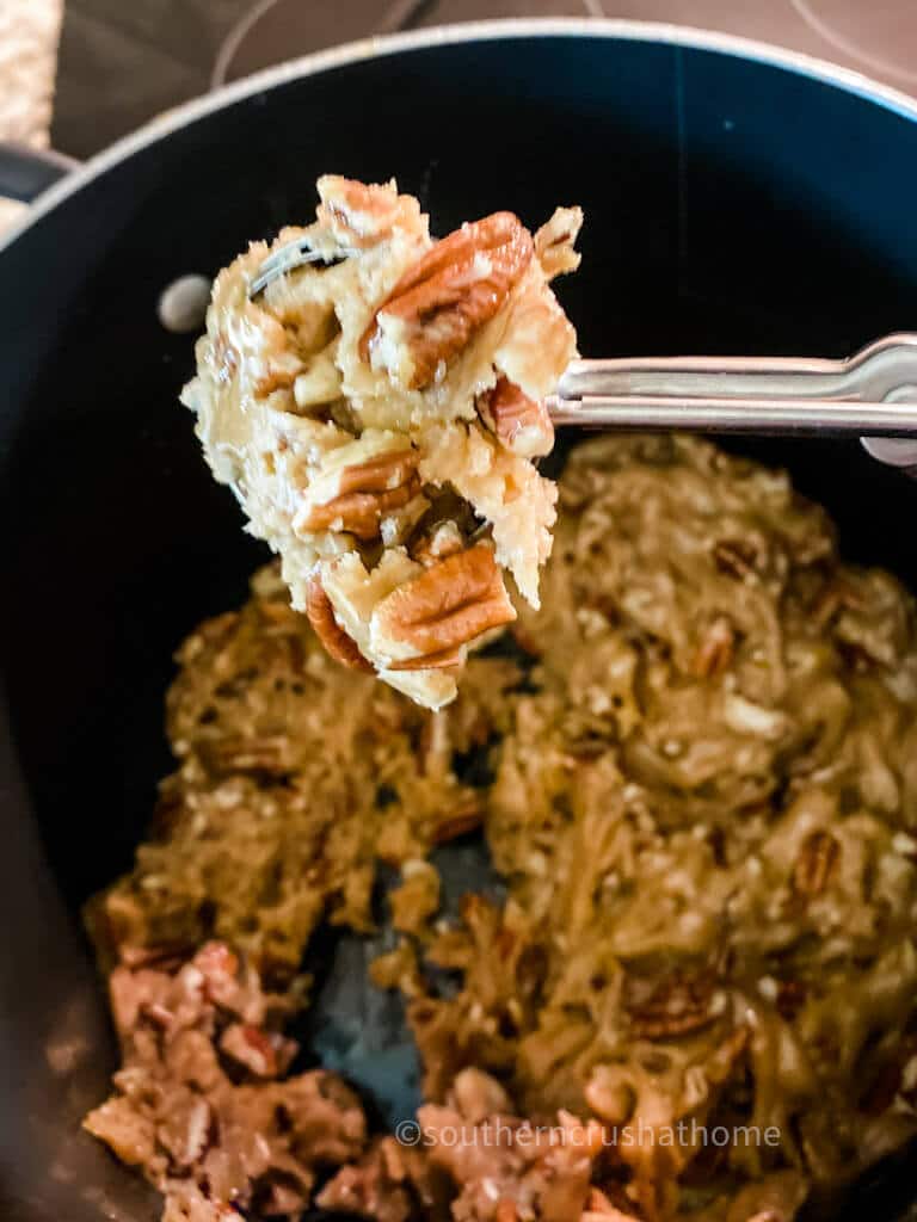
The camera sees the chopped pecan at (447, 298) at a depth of 16 cm.
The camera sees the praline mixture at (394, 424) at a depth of 17 cm.
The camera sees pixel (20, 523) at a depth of 22 cm.
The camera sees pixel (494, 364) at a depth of 16 cm.
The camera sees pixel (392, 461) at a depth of 17 cm.
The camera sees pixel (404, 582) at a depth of 17 cm.
